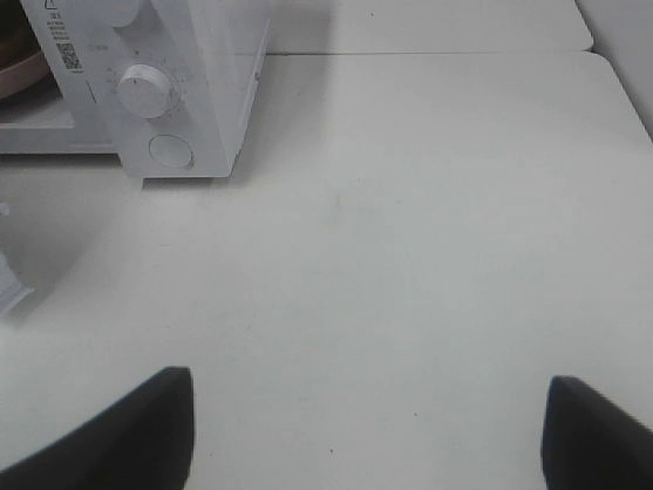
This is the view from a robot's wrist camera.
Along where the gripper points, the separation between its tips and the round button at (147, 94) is 364 millimetres.
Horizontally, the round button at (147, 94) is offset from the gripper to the left.
